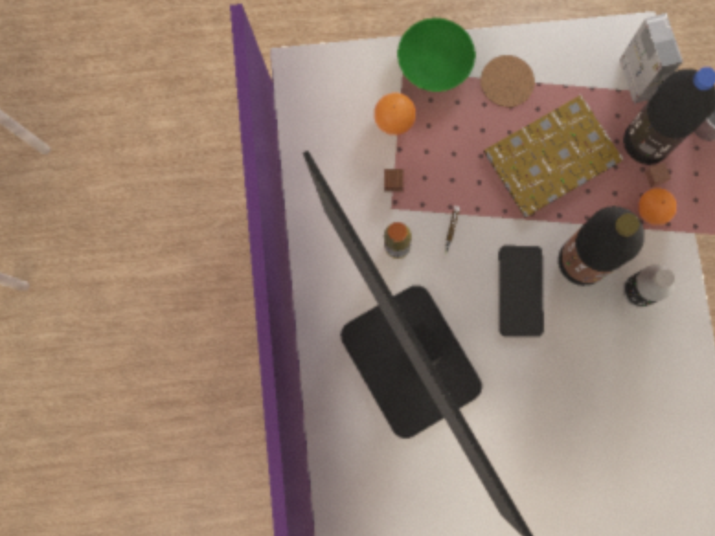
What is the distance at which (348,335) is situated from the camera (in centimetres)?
148.6

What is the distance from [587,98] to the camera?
154.2cm

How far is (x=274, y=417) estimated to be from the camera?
1.32m

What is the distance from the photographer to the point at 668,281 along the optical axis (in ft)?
4.37

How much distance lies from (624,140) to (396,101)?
0.41 meters

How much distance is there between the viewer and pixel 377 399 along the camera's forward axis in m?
1.47

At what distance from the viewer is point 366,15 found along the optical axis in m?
2.51

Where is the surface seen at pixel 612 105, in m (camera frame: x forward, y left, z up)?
(1.538, -0.460, 0.293)

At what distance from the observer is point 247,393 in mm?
2357

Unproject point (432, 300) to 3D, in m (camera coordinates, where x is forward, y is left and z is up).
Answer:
(1.489, -0.128, -0.055)

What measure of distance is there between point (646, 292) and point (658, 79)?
0.36 m

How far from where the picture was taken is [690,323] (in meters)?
1.47

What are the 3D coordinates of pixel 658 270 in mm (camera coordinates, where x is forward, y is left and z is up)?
(1337, -471, -5)

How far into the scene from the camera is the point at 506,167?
4.964 feet

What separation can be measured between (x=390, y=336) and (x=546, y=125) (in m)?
0.46
